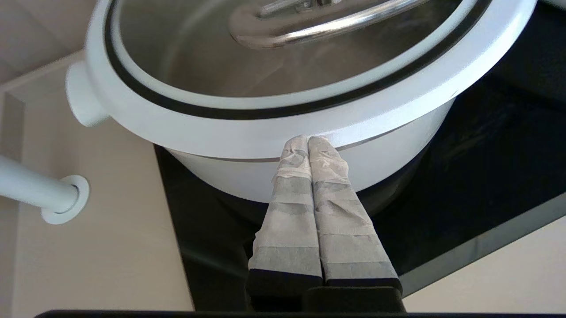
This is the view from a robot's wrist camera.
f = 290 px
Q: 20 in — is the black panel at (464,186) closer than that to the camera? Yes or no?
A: Yes
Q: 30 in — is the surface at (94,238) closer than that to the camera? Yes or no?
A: Yes
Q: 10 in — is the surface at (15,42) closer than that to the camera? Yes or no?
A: No
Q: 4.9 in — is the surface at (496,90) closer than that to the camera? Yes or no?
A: No
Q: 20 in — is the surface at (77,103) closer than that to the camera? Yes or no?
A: Yes
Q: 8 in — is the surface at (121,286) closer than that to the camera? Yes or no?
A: No
